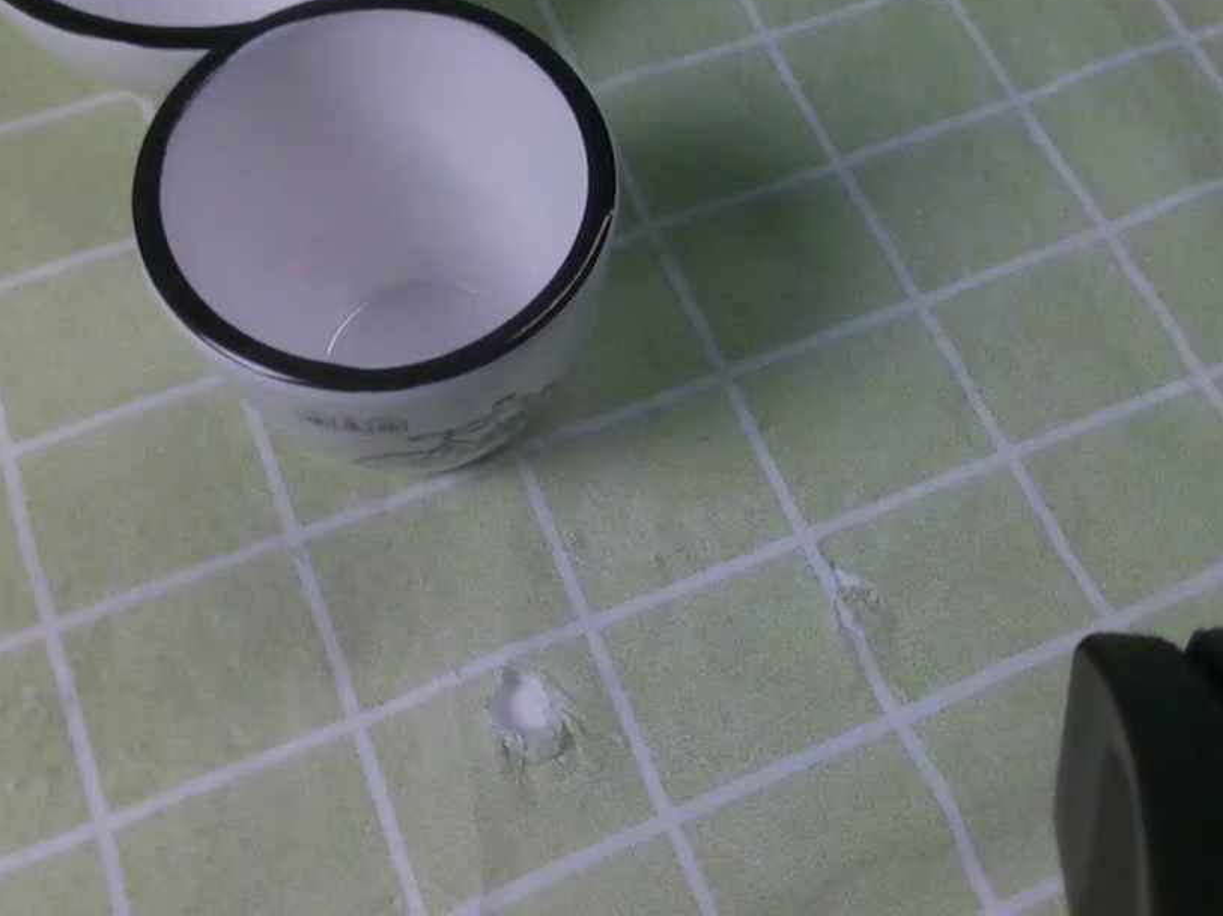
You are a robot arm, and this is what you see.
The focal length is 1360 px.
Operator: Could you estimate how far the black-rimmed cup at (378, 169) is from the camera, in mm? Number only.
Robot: 257
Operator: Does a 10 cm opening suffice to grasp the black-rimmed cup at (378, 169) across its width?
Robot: Yes
